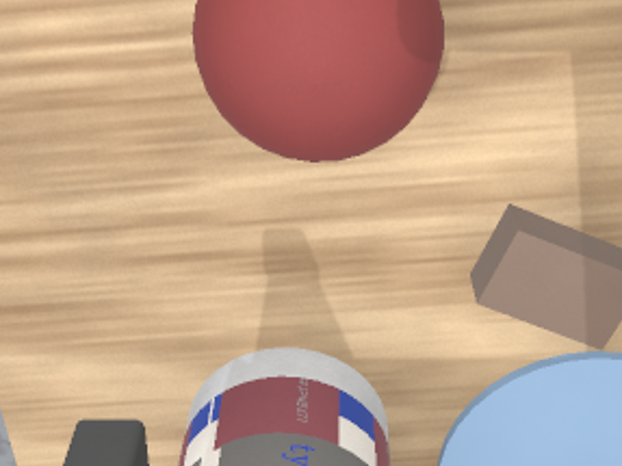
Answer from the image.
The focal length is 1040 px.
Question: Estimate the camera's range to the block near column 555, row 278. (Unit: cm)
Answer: around 27.7cm

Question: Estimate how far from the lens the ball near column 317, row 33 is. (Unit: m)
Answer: around 0.208m

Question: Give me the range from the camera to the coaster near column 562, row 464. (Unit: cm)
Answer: around 32.2cm

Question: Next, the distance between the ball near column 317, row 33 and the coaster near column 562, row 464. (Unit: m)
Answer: around 0.178m

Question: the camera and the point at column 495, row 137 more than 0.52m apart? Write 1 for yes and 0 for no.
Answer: 0

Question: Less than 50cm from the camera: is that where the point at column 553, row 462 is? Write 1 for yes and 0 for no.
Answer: 1

